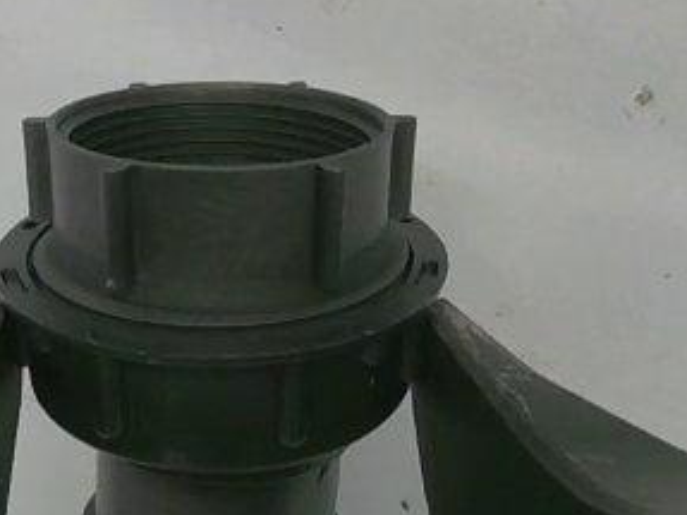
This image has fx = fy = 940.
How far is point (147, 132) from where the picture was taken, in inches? 6.1 inches.
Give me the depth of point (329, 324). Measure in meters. 0.124 meters.
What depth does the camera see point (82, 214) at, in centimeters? 12.3 centimeters.
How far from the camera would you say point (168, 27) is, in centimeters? 27.4 centimeters.
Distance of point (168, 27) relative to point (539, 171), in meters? 0.119 meters.
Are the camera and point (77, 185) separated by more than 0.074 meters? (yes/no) Yes.
